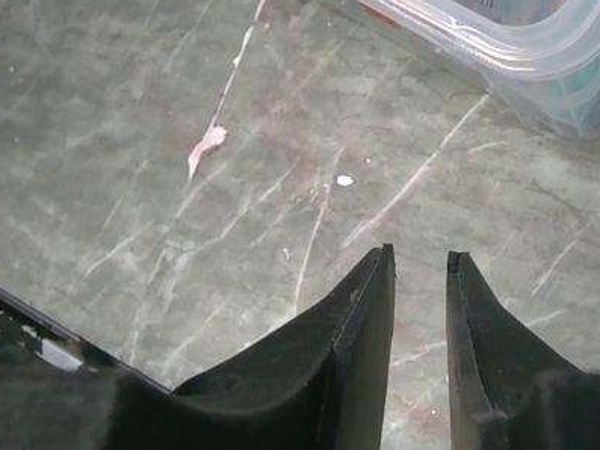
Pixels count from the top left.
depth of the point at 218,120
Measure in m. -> 0.362 m.
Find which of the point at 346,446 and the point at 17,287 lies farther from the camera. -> The point at 17,287.
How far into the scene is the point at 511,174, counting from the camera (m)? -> 0.285 m.
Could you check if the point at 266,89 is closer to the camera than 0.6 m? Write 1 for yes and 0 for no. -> 1
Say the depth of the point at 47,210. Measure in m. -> 0.411 m.
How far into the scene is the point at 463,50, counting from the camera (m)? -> 0.177 m.
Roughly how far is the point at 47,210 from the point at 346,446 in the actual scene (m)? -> 0.359 m.
